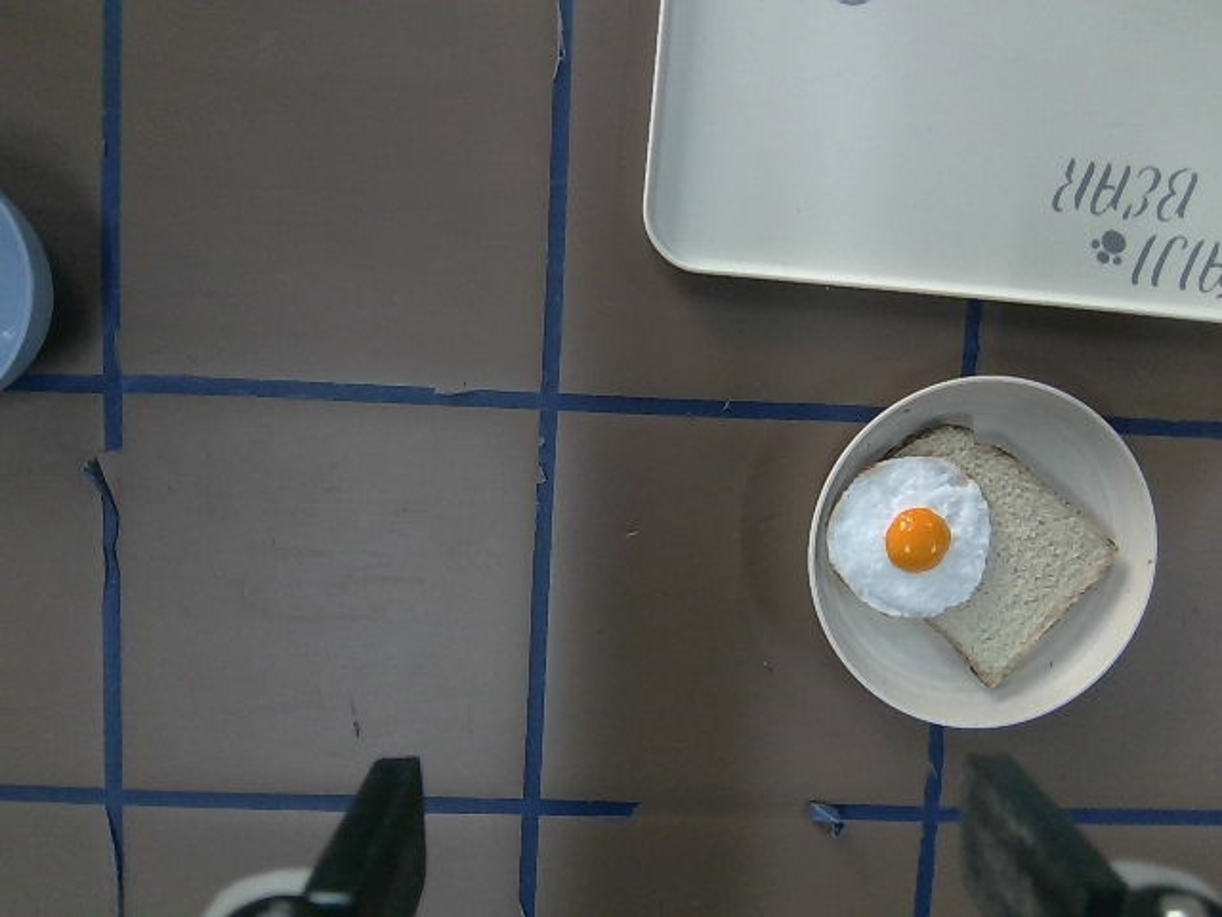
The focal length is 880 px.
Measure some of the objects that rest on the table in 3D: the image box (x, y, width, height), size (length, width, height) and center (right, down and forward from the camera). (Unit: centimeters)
white bowl: [808, 376, 349, 352], [19.6, 19.6, 2.5], [21.0, 5.4, 50.6] cm

